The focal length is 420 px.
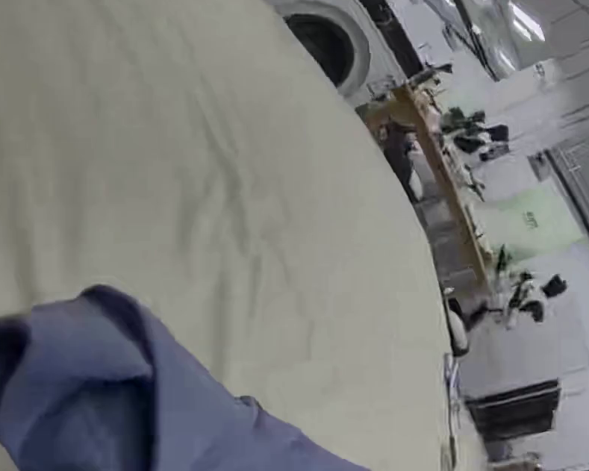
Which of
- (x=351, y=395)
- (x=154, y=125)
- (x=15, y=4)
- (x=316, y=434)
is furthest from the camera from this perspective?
(x=351, y=395)

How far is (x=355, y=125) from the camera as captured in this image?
1.155 m

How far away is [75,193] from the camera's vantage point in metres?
0.203

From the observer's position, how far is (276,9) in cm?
140.6

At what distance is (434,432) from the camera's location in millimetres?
805

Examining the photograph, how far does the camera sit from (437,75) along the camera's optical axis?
259.21 inches

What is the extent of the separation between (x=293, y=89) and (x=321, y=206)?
25.9cm

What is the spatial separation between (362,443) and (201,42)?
1.563 ft

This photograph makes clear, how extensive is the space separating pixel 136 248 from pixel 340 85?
5.164 feet

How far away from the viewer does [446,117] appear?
5696mm

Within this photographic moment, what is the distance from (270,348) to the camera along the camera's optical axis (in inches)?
12.83

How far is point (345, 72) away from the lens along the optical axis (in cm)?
161.8

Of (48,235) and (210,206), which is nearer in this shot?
(48,235)

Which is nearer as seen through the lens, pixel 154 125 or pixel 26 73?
pixel 26 73

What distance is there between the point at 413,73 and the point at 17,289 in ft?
5.608

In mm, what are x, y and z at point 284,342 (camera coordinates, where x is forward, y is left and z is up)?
(348, 6, -87)

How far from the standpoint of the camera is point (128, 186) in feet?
0.800

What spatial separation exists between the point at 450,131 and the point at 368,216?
4.733 m

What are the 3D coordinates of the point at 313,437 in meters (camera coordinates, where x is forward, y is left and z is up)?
(0.343, -0.026, -0.169)

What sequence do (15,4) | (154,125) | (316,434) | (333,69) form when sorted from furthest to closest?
(333,69) > (316,434) > (154,125) > (15,4)

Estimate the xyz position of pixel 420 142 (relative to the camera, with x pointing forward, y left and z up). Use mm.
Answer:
(1870, -575, 408)

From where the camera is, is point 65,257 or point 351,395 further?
point 351,395

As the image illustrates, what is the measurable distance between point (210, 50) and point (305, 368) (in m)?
0.356
